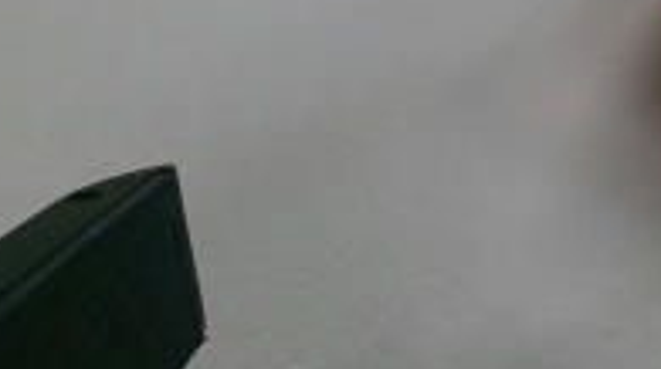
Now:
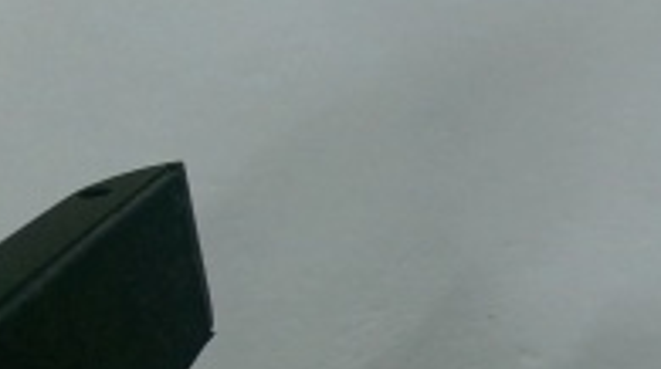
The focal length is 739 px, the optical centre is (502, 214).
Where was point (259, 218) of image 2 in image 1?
[531, 149]
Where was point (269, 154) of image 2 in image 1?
[536, 96]
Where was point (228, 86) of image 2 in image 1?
[494, 32]
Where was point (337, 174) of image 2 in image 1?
[600, 125]
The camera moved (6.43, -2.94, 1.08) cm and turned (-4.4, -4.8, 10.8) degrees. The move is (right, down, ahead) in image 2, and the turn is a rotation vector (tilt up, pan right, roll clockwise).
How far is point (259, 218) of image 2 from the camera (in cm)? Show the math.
Same point in image 1: (531, 149)
Lens distortion: small
Without the rotation = (531, 149) rotated by (4.4, 4.8, -10.8) degrees = (575, 81)
Parallax in x = 575 - 259 = 316 px
Pixels from centre = 575 - 502 = 73 px
Depth = (focal length * move right - pixels from centre * move ahead) / parallax = (739 * 6.43 - 73 * 1.08) / 316 = (4751.77 - 78.84) / 316 = 4672.93 / 316 = 14.8 cm
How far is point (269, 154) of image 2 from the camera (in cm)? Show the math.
Same point in image 1: (536, 96)
Lens distortion: small
Without the rotation = (536, 96) rotated by (4.4, 4.8, -10.8) degrees = (570, 26)
Parallax in x = 570 - 269 = 301 px
Pixels from centre = 570 - 502 = 68 px
Depth = (focal length * move right - pixels from centre * move ahead) / parallax = (739 * 6.43 - 68 * 1.08) / 301 = (4751.77 - 73.44) / 301 = 4678.33 / 301 = 15.5 cm
